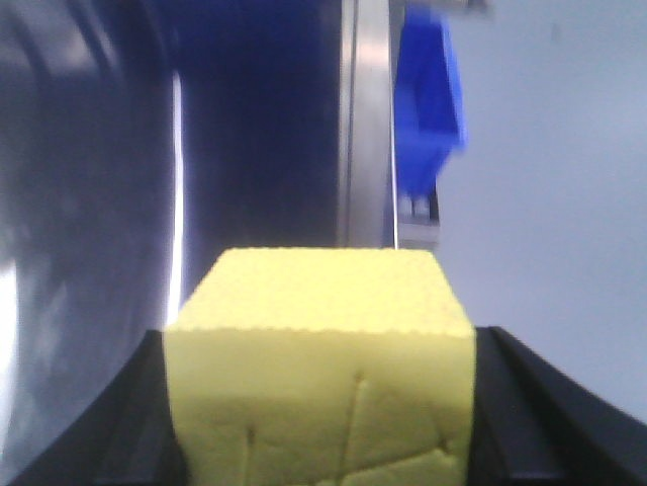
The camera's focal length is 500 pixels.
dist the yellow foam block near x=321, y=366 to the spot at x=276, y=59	37.5 cm.
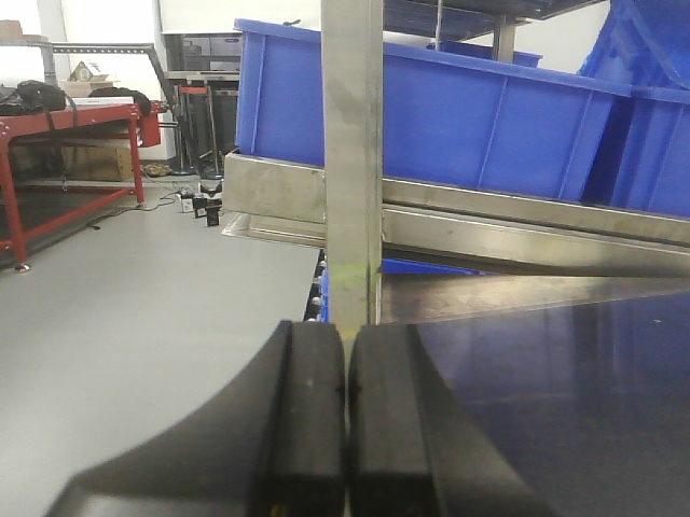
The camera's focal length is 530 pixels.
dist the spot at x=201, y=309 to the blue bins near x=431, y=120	176.6 cm.
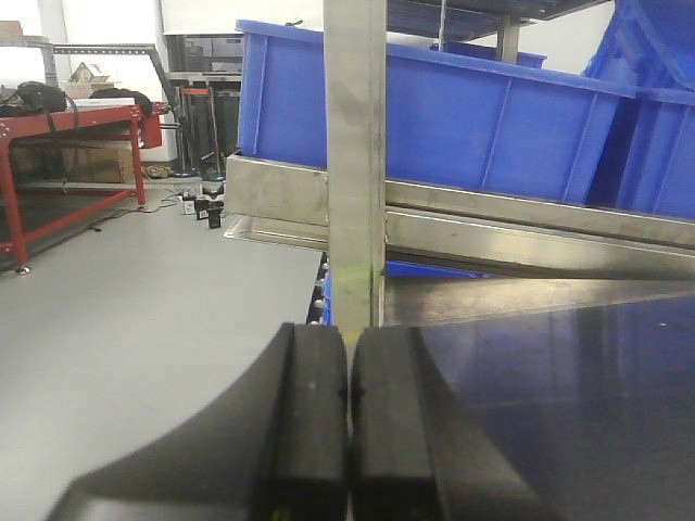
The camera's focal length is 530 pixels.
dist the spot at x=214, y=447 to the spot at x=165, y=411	163.5 cm.
